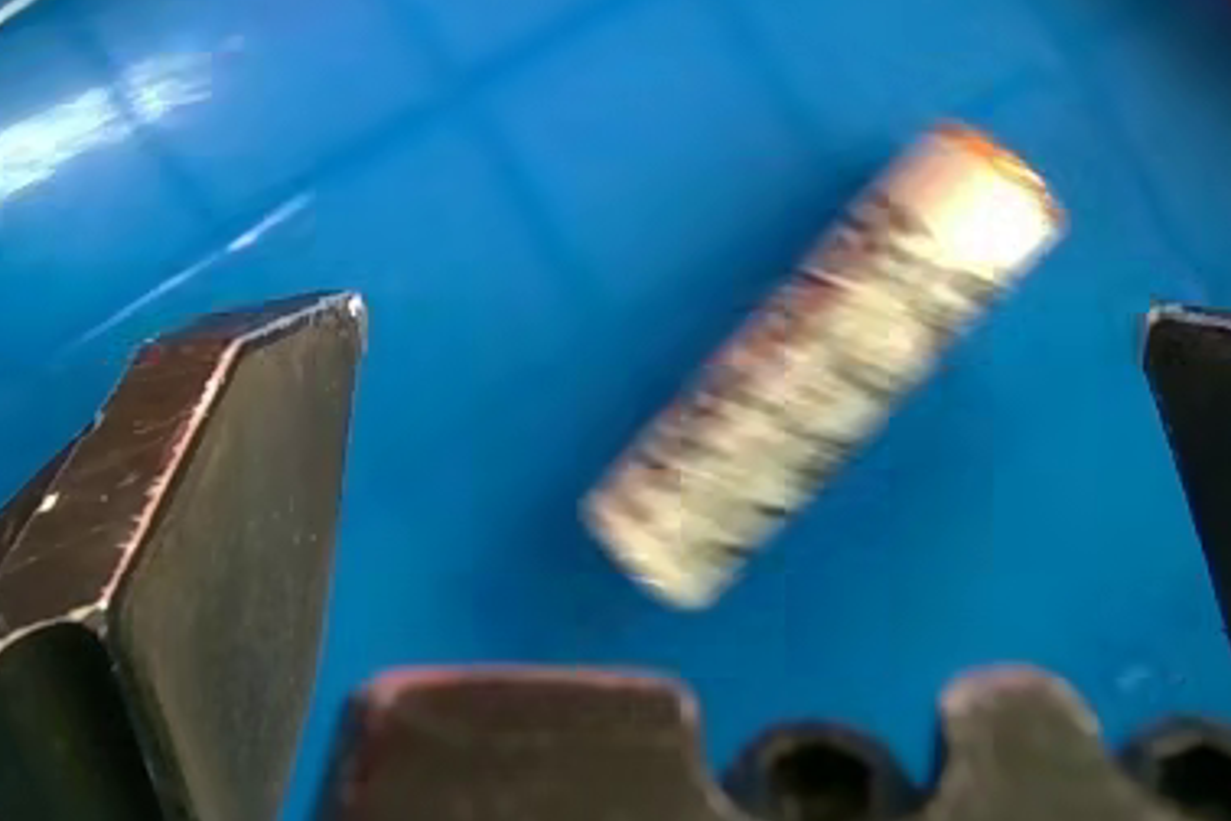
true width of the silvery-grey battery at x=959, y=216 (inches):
0.6
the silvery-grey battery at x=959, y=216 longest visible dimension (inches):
2.0
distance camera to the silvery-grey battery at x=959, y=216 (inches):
4.4
